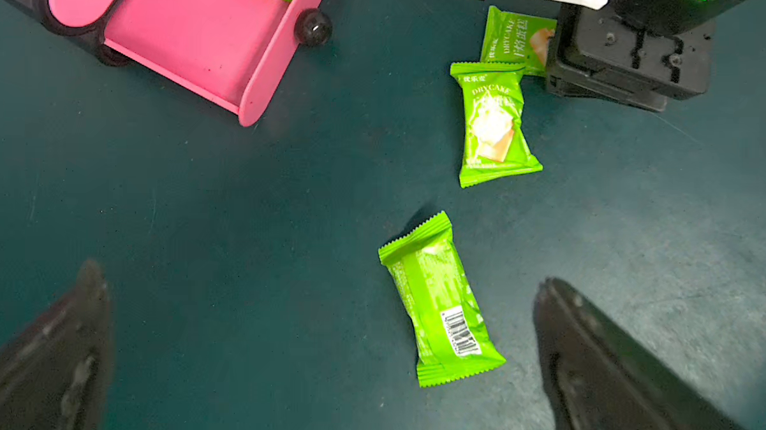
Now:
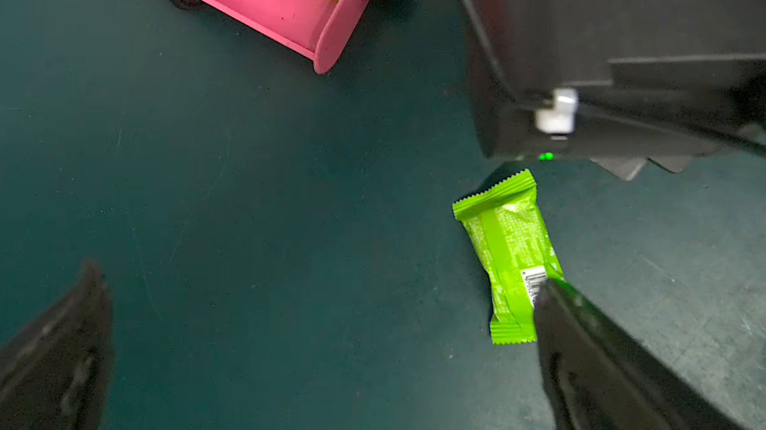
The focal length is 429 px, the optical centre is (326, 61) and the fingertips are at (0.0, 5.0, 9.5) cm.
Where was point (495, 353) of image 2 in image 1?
[423, 396]
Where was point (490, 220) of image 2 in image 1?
[412, 263]
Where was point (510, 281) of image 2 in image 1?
[431, 324]
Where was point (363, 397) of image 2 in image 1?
out of view
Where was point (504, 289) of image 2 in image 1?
[426, 332]
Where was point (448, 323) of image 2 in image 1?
[378, 372]
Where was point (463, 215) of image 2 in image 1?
[388, 260]
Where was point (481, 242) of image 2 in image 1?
[404, 287]
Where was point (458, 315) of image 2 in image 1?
[388, 362]
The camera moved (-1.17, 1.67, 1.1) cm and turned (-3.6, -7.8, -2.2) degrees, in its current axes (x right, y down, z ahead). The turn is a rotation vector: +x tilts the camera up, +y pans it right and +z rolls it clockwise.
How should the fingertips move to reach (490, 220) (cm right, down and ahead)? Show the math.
Same point in image 1: (412, 263)
Lens distortion: small
Corrected for the turn = (412, 263) rotated by (3.6, 7.8, 2.2) degrees = (464, 242)
Disparity in x = 464 - 490 = -26 px
Pixels from centre = 464 - 326 = 138 px
Depth = (focal length * move right - pixels from centre * move ahead) / disparity = (429 * (-1.17) - 138 * 1.1) / (-26) = (-501.93 - 151.8) / (-26) = -653.73 / (-26) = 25.1 cm
Right of the camera: about 9.7 cm
Down from the camera: about 8.8 cm
Offset = (right, down, depth) - fingertips = (9.7, 8.8, 25.1) - (0.0, 5.0, 9.5) = (9.7, 3.8, 15.6) cm
Between the fingers? no
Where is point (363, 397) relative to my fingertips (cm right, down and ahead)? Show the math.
Same point in image 1: out of view, so can't triangulate
Depth: about 26.8 cm
Right of the camera: about 2.4 cm
Down from the camera: about 19.8 cm
Offset = (right, down, depth) - fingertips = (2.4, 19.8, 26.8) - (0.0, 5.0, 9.5) = (2.4, 14.8, 17.3) cm
Between the fingers? no
